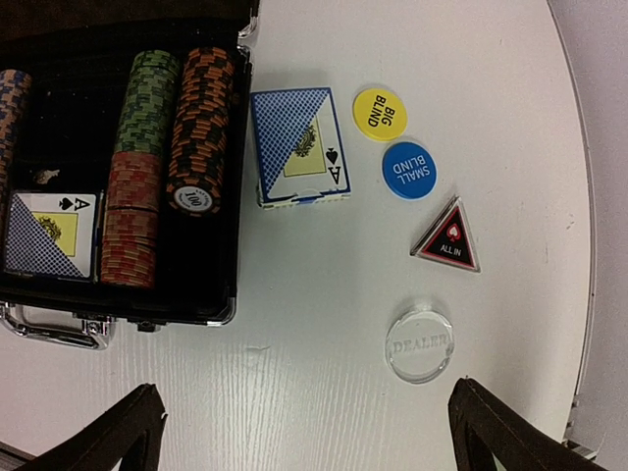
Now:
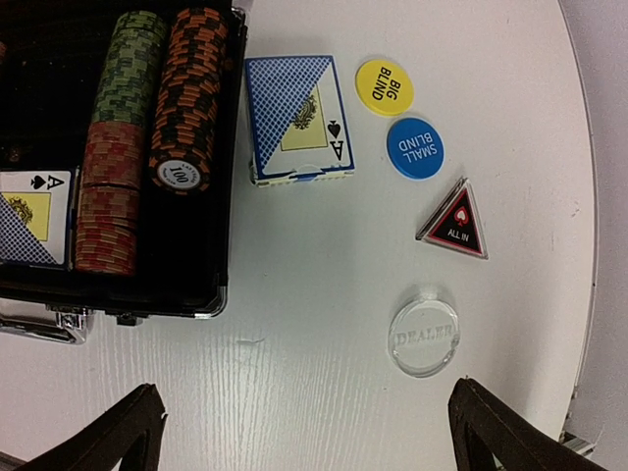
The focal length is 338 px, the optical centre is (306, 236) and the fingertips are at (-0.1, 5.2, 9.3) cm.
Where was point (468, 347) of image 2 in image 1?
[463, 356]
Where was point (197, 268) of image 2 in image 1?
[210, 281]
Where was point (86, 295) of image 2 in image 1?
[111, 305]
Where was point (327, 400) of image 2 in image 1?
[328, 404]
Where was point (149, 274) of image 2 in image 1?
[167, 286]
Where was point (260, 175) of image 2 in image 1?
[265, 199]
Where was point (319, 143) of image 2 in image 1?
[318, 169]
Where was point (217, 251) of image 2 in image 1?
[227, 266]
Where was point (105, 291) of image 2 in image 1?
[127, 301]
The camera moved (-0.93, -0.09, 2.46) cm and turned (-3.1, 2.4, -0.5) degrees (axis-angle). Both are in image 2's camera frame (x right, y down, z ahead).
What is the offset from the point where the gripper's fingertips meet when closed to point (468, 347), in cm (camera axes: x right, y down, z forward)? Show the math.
Match in image 1: (463, 356)
Lens distortion: significant, but it mostly cancels in the depth
Without the rotation = (463, 356) rotated by (3.1, -2.4, 0.5) degrees = (443, 335)
Parallax in x = 443 - 468 = -25 px
Pixels from centre = 443 - 306 = 137 px
Depth = (focal length * move right - pixels from centre * move ahead) / parallax = (338 * (-0.93) - 137 * 2.46) / (-25) = (-314.34 - 337.02) / (-25) = -651.36 / (-25) = 26.1 cm
Right of the camera ≈ 14.2 cm
Down from the camera ≈ 9.7 cm
Offset = (right, down, depth) - fingertips = (14.2, 9.7, 26.1) - (-0.1, 5.2, 9.3) = (14.3, 4.5, 16.8) cm
Would the fingertips close on that exact spot? no
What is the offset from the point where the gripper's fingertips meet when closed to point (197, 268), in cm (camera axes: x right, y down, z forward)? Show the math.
Match in image 1: (210, 281)
Lens distortion: small
Without the rotation = (210, 281) rotated by (3.1, -2.4, 0.5) degrees = (195, 262)
Parallax in y = 262 - 268 = -6 px, too small to triangulate
Depth ≈ 19.4 cm
Right of the camera ≈ -6.5 cm
Down from the camera ≈ 1.9 cm
Offset = (right, down, depth) - fingertips = (-6.5, 1.9, 19.4) - (-0.1, 5.2, 9.3) = (-6.4, -3.3, 10.1) cm
Would the fingertips close on that exact spot? no
